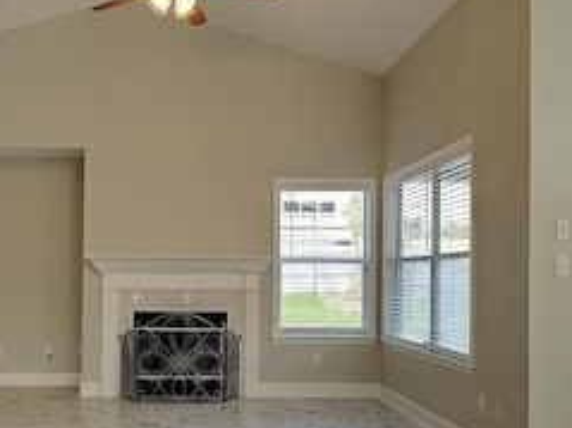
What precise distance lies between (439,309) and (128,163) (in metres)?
3.14

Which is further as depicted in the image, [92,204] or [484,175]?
[92,204]

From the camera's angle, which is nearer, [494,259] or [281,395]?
[494,259]

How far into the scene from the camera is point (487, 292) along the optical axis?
435cm

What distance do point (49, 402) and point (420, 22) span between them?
14.8 feet

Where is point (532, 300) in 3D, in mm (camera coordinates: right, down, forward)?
(1335, 492, 3818)

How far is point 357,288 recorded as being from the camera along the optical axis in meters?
6.61

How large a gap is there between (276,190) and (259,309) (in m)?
1.18

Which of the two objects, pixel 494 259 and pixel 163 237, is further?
pixel 163 237

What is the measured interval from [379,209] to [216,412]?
8.26ft

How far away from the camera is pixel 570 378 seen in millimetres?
3783

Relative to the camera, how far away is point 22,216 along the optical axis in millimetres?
6592

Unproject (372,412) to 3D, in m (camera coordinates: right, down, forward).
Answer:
(0.71, 1.74, 5.74)

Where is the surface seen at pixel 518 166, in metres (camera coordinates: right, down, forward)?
(1.30, -0.26, 4.00)

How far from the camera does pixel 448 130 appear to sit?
5020 mm

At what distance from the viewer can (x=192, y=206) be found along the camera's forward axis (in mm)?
6343

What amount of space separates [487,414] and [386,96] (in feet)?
11.0

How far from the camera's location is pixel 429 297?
5463mm

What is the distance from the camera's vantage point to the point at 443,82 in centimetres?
511

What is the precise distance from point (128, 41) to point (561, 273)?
14.5ft

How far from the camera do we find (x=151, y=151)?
20.7 feet
